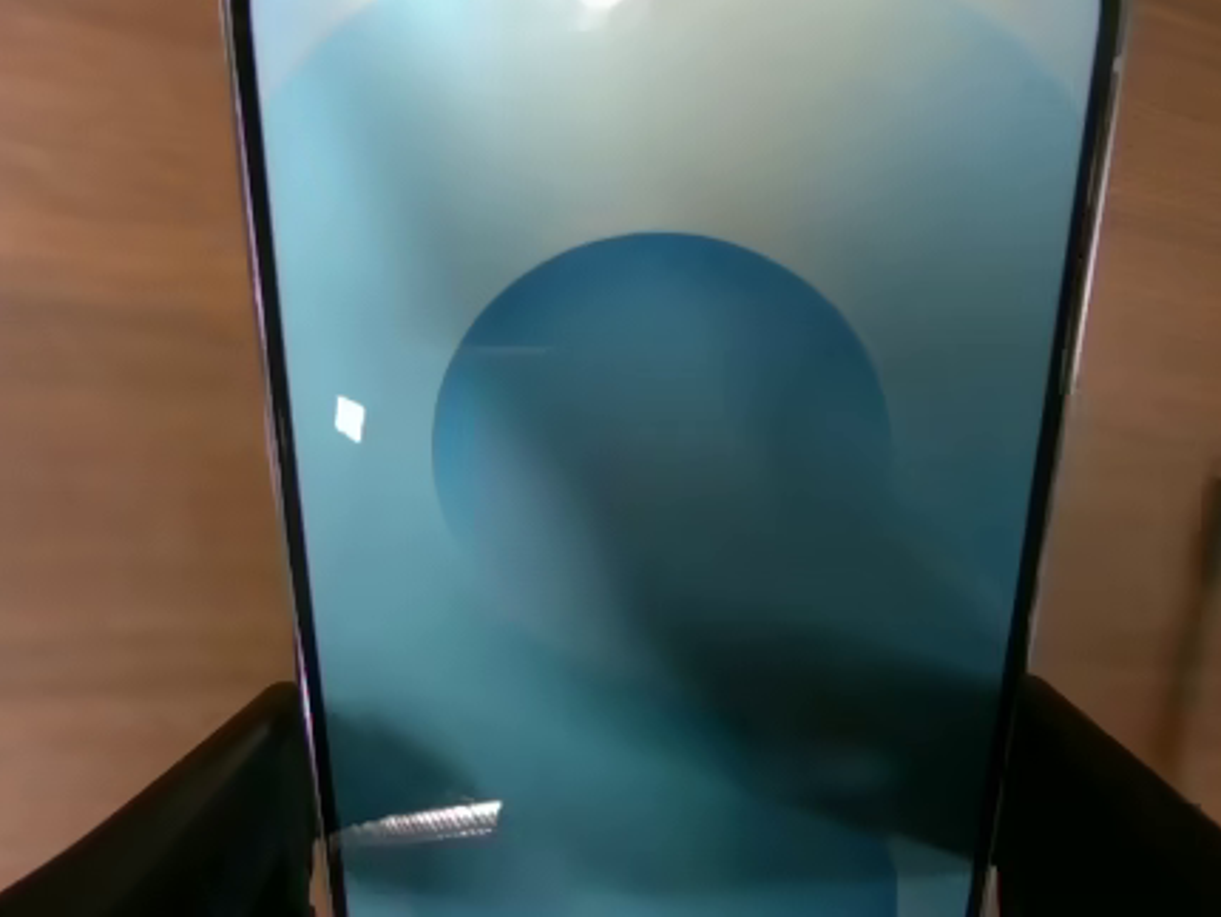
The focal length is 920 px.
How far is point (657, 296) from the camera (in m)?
0.078
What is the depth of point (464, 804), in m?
0.091
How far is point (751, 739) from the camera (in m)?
0.089
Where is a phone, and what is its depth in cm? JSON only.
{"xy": [671, 140], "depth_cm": 7.5}
